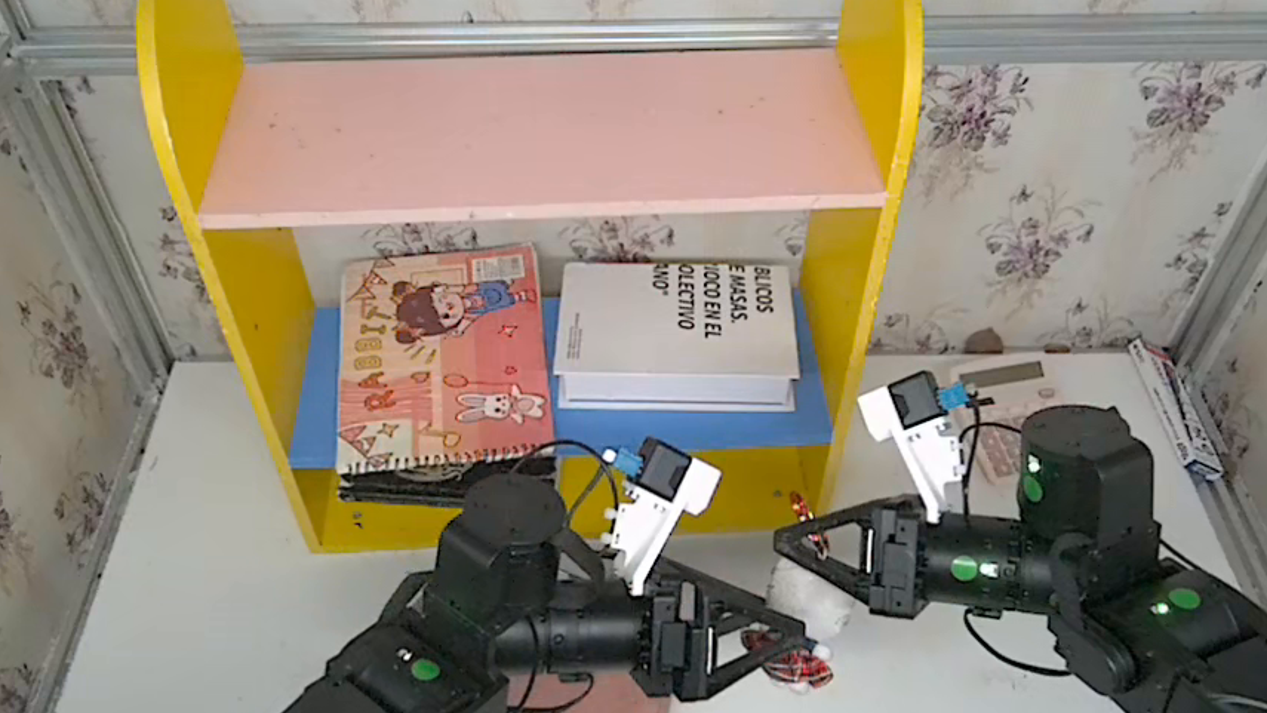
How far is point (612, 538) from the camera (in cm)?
65.5
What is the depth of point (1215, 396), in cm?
124.9
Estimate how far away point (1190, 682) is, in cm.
53.6
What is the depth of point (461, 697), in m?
0.570
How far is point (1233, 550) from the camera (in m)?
1.088
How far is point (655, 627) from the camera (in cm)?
61.9
